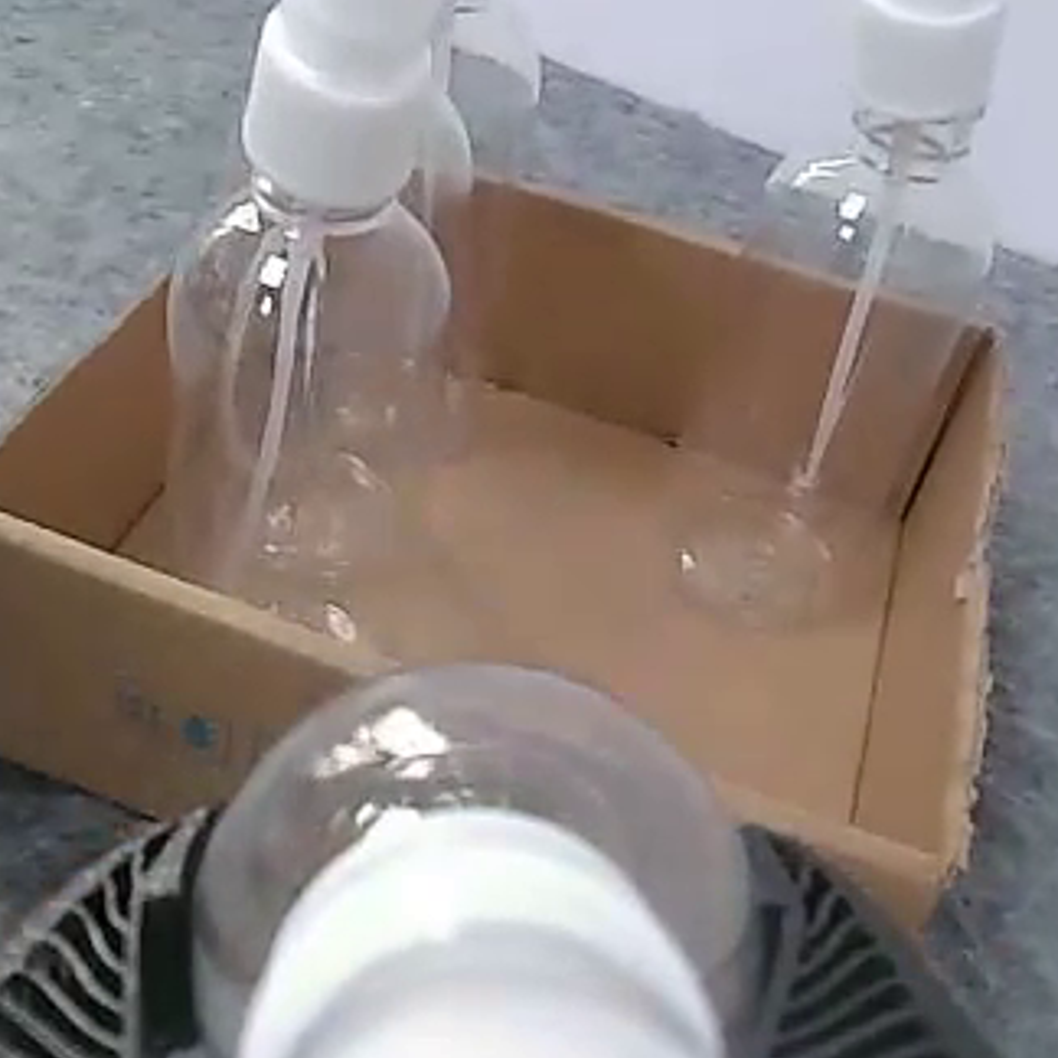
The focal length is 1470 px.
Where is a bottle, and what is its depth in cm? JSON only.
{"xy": [886, 217], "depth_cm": 25.1}
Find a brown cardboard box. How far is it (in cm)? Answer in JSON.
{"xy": [102, 674], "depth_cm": 22.6}
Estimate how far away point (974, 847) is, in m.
0.274
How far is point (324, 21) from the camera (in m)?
0.176
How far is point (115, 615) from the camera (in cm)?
21.6
